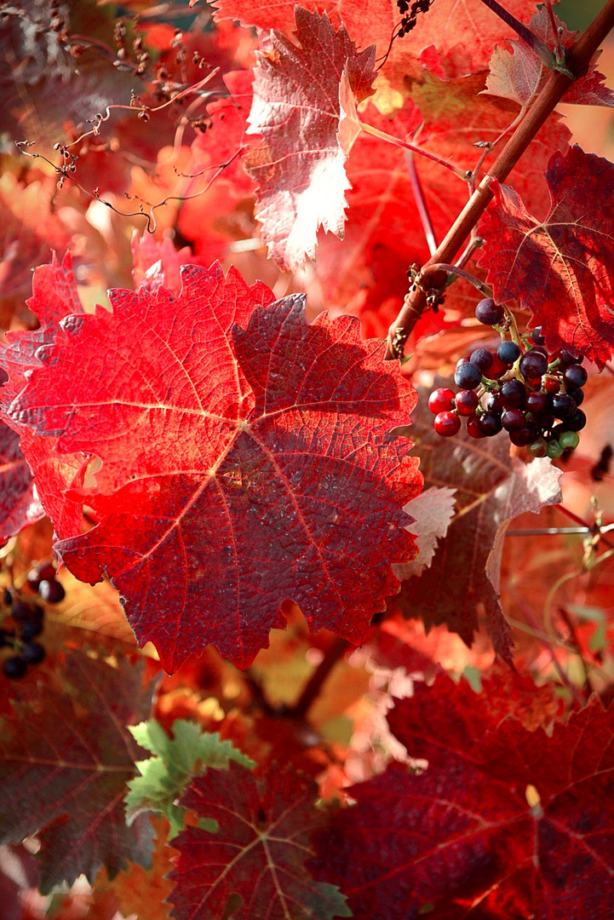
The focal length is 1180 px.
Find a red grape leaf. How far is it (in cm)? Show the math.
Position in the image: (232, 462)
Endpoints: (96, 313), (370, 619)
Size in the image = √((370 - 96)² + (619 - 313)²) = 411 px
Actual size ≈ 15.6 cm
Distance = focal length × actual size / size in the image = 1180 × 15.6 / 411 = 44.8 cm
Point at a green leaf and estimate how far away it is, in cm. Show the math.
Position in the image: (175, 768)
Endpoints: (126, 816), (216, 732)
Size in the image = √((216 - 126)² + (816 - 732)²) = 123 px
Actual size ≈ 5.6 cm
Distance = focal length × actual size / size in the image = 1180 × 5.6 / 123 = 53.7 cm
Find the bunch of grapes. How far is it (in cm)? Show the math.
Position in the image: (514, 391)
Endpoints: (454, 375), (585, 415)
Size in the image = √((585 - 454)² + (415 - 375)²) = 137 px
Actual size ≈ 5.3 cm
Distance = focal length × actual size / size in the image = 1180 × 5.3 / 137 = 45.6 cm
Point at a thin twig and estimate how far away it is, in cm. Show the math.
Position in the image: (421, 203)
Endpoints: (406, 150), (433, 252)
Size in the image = √((433 - 406)² + (252 - 150)²) = 106 px
Actual size ≈ 4.7 cm
Distance = focal length × actual size / size in the image = 1180 × 4.7 / 106 = 52.3 cm
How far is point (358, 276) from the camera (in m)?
0.615
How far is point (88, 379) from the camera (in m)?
0.444
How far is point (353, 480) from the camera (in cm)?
44.7
